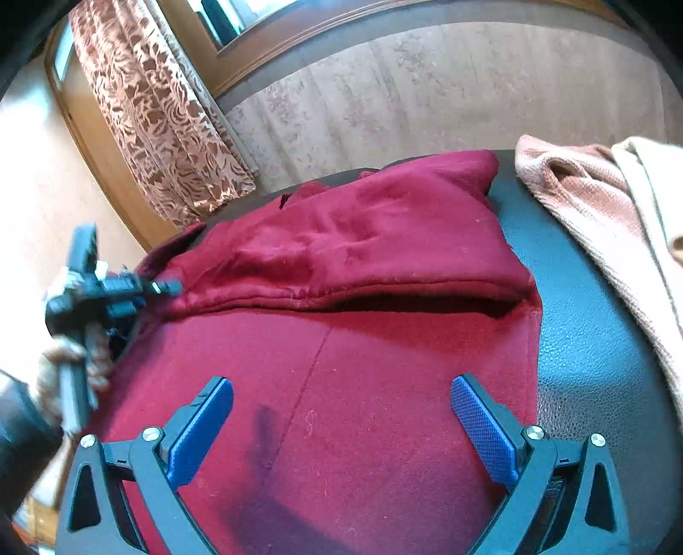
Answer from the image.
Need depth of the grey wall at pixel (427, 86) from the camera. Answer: 416 mm
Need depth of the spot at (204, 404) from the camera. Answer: 92 mm
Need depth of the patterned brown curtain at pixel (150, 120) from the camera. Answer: 460 mm
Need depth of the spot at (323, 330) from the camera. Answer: 173 mm
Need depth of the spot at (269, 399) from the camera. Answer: 149 mm
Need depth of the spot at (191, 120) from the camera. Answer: 464 mm
